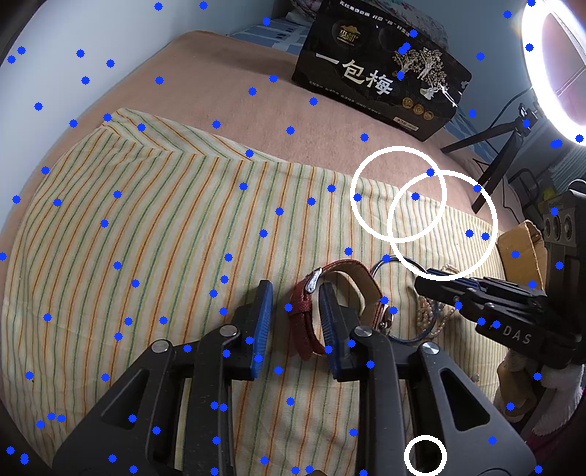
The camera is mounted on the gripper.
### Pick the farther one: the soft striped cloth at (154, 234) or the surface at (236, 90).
The surface at (236, 90).

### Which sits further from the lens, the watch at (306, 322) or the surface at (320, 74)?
The surface at (320, 74).

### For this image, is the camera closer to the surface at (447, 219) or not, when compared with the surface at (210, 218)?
No.

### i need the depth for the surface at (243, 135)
7.0 inches.

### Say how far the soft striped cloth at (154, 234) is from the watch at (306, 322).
3.9 inches.

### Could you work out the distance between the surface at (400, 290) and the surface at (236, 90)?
10.0 inches.

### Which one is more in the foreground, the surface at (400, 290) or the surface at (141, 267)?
The surface at (141, 267).

